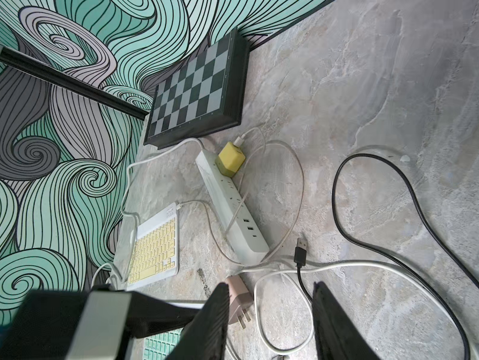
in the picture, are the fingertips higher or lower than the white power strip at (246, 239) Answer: Lower.
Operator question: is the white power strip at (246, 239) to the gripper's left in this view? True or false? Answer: True.
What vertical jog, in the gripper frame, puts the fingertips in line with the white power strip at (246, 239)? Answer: Down: 9.8 centimeters.
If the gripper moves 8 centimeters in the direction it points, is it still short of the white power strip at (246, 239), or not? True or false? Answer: True.
